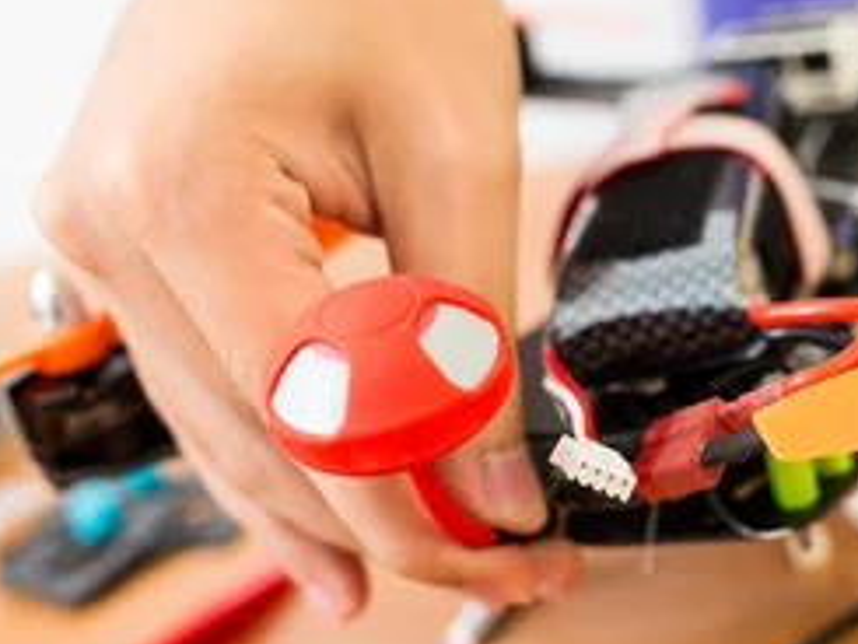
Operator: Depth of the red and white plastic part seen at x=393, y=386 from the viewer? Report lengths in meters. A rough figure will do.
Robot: 0.40 m
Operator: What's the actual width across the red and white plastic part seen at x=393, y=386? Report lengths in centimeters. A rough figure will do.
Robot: 4 cm
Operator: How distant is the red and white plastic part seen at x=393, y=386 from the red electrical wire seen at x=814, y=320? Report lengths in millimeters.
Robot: 87 mm
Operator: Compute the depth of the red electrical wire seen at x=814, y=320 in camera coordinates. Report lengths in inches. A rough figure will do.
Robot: 18 in
